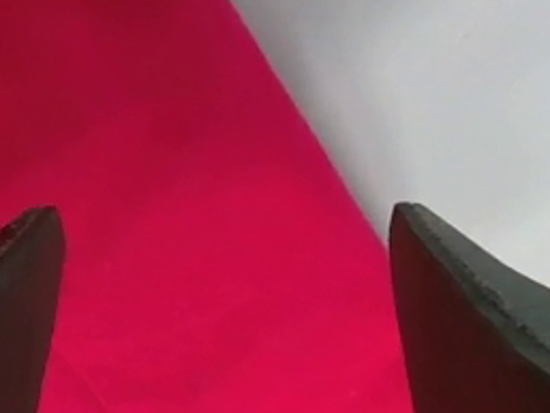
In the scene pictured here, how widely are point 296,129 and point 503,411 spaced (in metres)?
0.113

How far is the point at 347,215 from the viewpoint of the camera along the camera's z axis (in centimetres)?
20.9

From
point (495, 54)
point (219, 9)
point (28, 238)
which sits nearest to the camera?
point (28, 238)

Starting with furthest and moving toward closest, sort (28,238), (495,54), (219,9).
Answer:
(495,54), (219,9), (28,238)

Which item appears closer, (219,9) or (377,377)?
(219,9)

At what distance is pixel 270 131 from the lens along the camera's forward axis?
0.644ft

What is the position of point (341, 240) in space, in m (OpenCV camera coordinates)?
(0.016, 0.008, 0.211)

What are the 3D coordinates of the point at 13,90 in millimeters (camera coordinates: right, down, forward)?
(-57, -26, 179)

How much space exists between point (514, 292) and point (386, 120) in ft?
0.368

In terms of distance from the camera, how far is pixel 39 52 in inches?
7.01

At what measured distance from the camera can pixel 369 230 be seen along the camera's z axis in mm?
213

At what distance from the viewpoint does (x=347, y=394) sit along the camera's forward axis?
0.744 ft

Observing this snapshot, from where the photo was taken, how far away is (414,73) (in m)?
0.210

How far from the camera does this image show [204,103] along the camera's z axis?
190 millimetres

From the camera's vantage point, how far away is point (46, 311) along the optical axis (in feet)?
0.450

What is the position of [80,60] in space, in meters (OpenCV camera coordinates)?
(-0.043, -0.032, 0.180)

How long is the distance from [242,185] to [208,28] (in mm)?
38

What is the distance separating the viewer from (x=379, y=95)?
21.0 centimetres

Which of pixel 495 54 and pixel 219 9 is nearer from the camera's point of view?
pixel 219 9

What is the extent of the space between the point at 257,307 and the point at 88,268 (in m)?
0.043

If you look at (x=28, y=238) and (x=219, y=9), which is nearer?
(x=28, y=238)

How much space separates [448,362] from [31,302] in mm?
61

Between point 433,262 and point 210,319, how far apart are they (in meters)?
0.094
